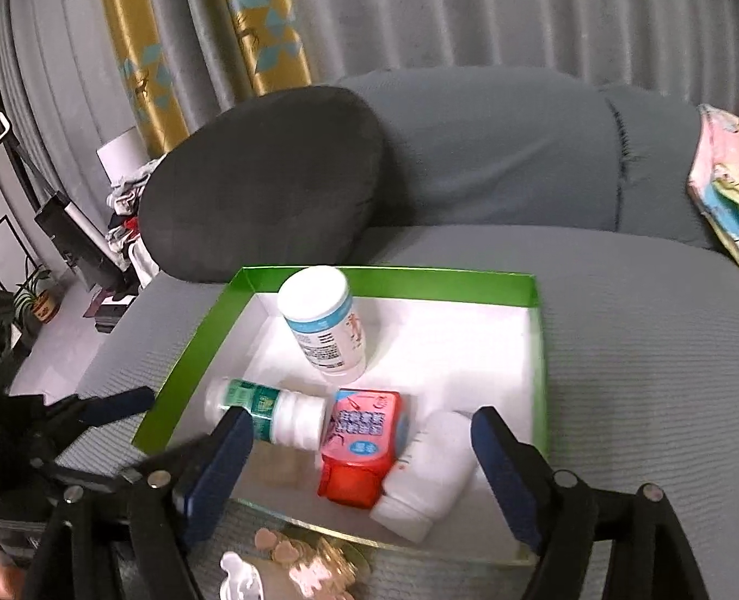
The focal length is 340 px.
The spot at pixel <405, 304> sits 28.9 centimetres from the camera.
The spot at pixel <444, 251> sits 40.0 centimetres from the camera.
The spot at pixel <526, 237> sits 39.5 centimetres from the camera.
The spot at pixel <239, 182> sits 37.8 centimetres from the camera.
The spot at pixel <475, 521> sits 17.5 centimetres from the camera.
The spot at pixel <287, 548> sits 15.8 centimetres from the camera.
